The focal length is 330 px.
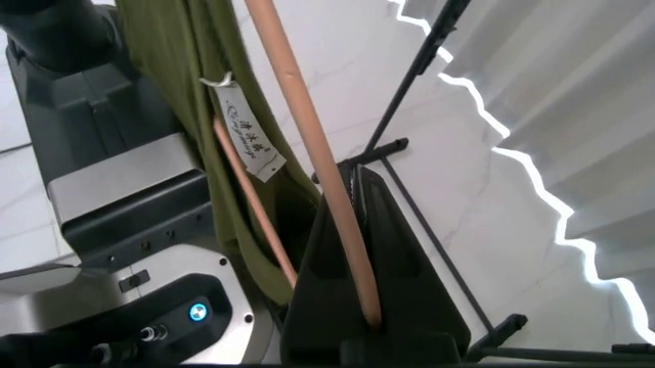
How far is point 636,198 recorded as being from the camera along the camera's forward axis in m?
1.032

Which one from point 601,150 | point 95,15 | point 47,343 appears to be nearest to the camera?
point 47,343

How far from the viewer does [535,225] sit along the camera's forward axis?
125.1 cm

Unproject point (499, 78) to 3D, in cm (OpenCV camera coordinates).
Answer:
(71.4, -43.1, 133.6)

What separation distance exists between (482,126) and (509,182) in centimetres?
26.8

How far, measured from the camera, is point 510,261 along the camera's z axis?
3.850ft

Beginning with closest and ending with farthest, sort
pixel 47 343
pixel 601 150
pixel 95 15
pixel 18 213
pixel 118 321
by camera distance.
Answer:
pixel 47 343 < pixel 118 321 < pixel 95 15 < pixel 18 213 < pixel 601 150

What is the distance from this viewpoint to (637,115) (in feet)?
3.176

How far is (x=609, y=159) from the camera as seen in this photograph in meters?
1.070

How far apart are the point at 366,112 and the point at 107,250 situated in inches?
44.32

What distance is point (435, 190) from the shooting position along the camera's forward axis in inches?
48.85

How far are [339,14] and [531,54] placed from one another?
826mm

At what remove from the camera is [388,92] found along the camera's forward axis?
54.91 inches

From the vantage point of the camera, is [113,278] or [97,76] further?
[97,76]

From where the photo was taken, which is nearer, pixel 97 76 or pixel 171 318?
pixel 171 318

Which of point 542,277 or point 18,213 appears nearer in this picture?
point 18,213

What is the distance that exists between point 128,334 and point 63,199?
0.478 ft

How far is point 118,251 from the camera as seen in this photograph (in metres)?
0.338

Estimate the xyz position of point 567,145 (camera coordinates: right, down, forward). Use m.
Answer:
(0.881, -0.140, 1.186)

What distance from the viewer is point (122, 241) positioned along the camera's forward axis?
0.341 m

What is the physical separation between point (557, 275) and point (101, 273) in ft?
4.536

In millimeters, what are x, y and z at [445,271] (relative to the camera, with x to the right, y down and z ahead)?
(407, 291, 1106)

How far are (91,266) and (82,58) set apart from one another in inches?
8.83
